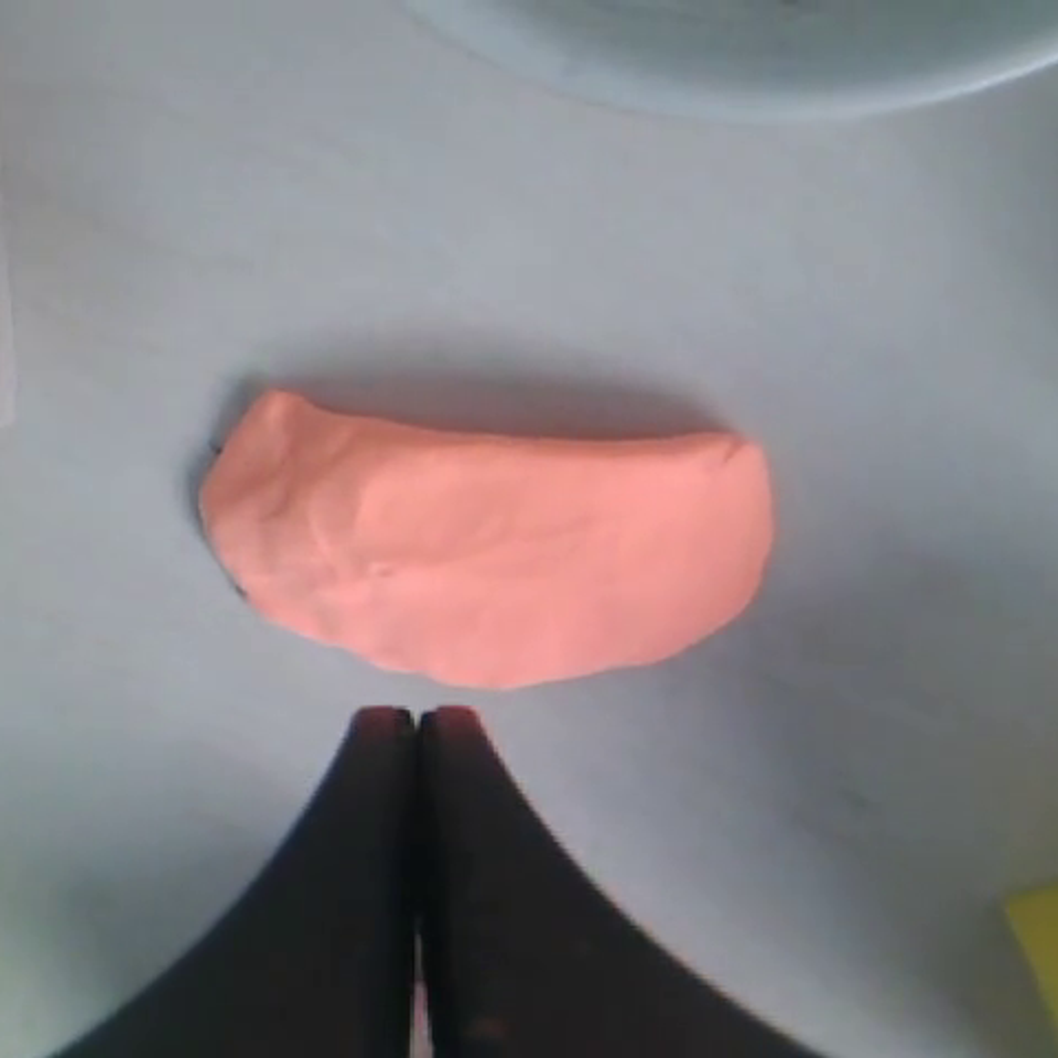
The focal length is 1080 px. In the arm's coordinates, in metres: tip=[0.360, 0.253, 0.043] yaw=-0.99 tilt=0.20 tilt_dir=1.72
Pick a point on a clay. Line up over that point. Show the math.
Clay: pixel (470, 560)
Spot straight below the gripper: (473, 607)
Offset right in the picture ≈ -0.002 m
Offset up in the picture ≈ 0.008 m
Picture right, in the arm's axes = (cos(yaw), sin(yaw)) = (cos(-0.99), sin(-0.99)) = (0.549, -0.836)
Picture up, in the arm's axes = (-sin(yaw), cos(yaw)) = (0.836, 0.549)
Move = offset right × picture right + offset up × picture up = -0.002 × (0.549, -0.836) + 0.008 × (0.836, 0.549) = (0.006, 0.006) m
Goal = tip + move = (0.360, 0.253) + (0.006, 0.006) = (0.366, 0.259) m
Distance to move = √(0.006² + 0.006²) = 0.008 m
Lined up before the move (within 0.02 m)? 0.008 < 0.02, so yes
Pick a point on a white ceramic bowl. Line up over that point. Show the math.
White ceramic bowl: pixel (750, 60)
Spot straight below the gripper: (473, 607)
Offset right in the picture ≈ 0.029 m
Offset up in the picture ≈ 0.078 m
Picture right, in the arm's axes = (cos(yaw), sin(yaw)) = (cos(-0.99), sin(-0.99)) = (0.549, -0.836)
Picture up, in the arm's axes = (-sin(yaw), cos(yaw)) = (0.836, 0.549)
Move = offset right × picture right + offset up × picture up = 0.029 × (0.549, -0.836) + 0.078 × (0.836, 0.549) = (0.081, 0.019) m
Goal = tip + move = (0.360, 0.253) + (0.081, 0.019) = (0.441, 0.272) m
Distance to move = √(0.081² + 0.019²) = 0.083 m
Lined up before the move (within 0.02 m)? 0.083 ≥ 0.02, so no
